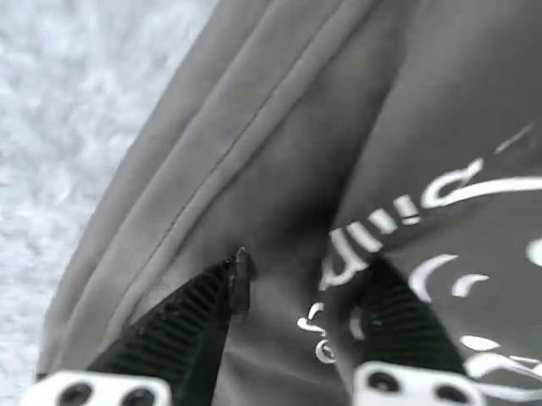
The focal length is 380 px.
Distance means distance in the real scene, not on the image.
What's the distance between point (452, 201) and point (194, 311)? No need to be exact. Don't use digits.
Seventy-three millimetres.
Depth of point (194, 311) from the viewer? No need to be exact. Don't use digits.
Ninety-seven millimetres.
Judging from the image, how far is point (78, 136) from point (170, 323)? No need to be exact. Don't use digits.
Fifty-five millimetres.
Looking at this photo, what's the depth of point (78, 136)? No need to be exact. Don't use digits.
One hundred four millimetres.
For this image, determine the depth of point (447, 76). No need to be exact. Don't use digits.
Eighty-six millimetres.
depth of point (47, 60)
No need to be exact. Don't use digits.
Ninety-two millimetres.
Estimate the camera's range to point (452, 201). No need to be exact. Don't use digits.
One hundred three millimetres.
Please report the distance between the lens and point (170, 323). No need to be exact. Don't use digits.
Ninety-three millimetres.
